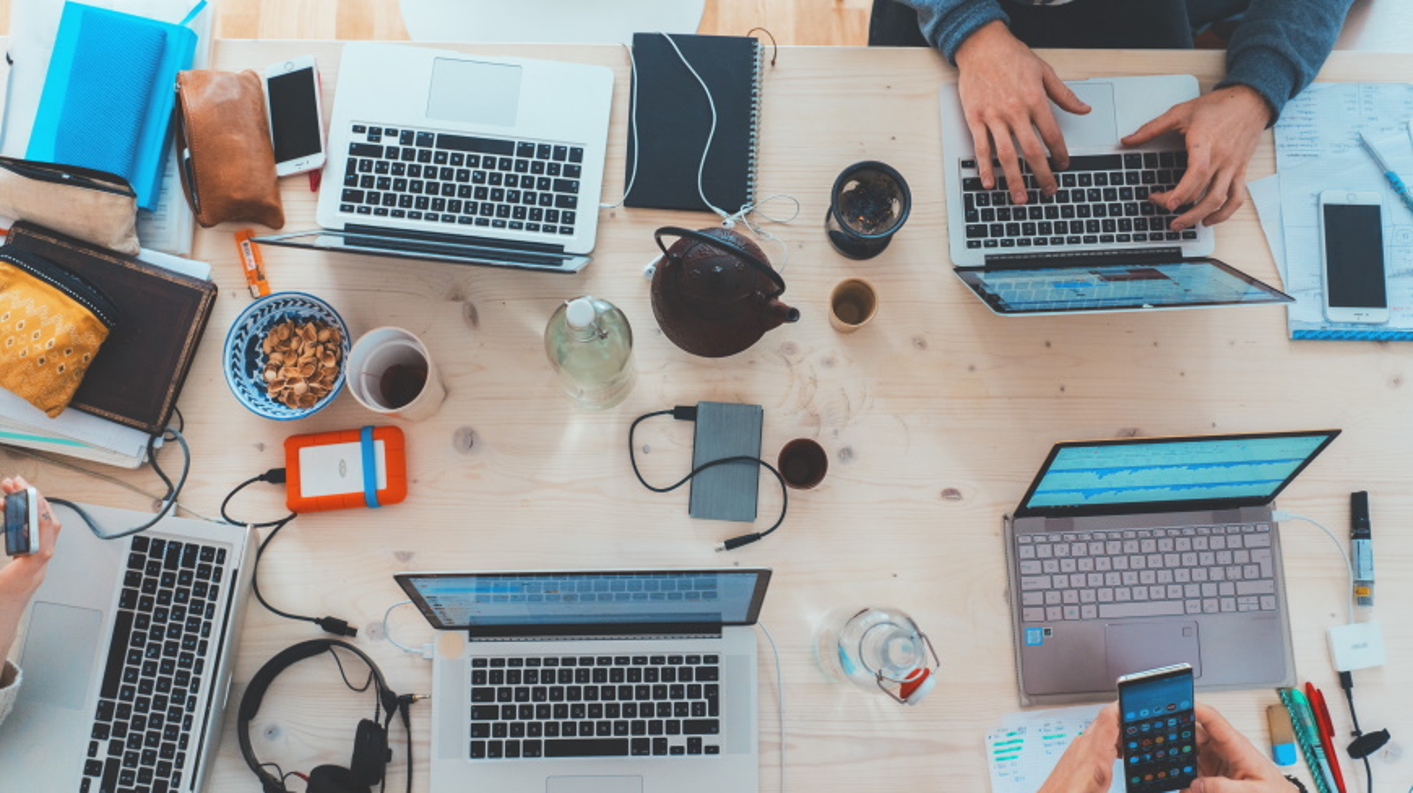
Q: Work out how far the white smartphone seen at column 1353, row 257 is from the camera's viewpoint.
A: It's roughly 110.6 centimeters from the lens.
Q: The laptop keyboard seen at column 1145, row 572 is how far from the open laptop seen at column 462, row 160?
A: roughly 88.5 centimeters
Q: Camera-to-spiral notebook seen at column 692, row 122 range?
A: The spiral notebook seen at column 692, row 122 sits about 111.7 centimeters away.
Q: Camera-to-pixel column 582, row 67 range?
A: Roughly 110.3 centimeters from the viewpoint.
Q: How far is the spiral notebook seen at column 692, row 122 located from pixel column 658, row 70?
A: I get 7.5 centimeters.
